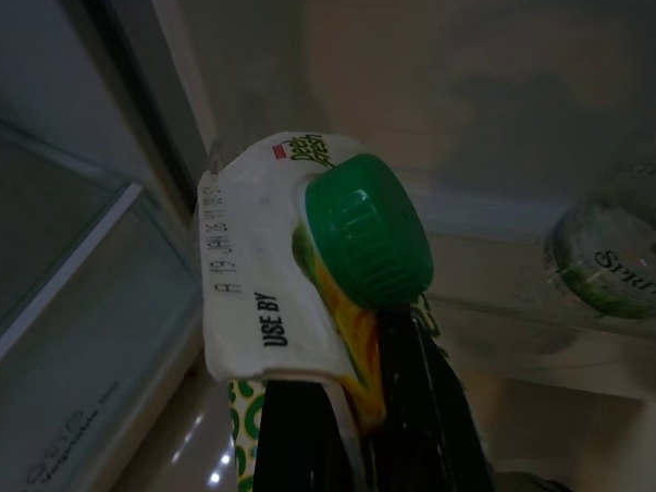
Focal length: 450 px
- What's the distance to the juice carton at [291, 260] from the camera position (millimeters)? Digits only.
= 68
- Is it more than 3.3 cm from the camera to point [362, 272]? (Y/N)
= Y
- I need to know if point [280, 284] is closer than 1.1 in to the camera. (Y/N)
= N
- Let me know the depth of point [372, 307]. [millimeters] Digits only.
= 72
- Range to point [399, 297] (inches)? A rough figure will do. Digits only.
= 3
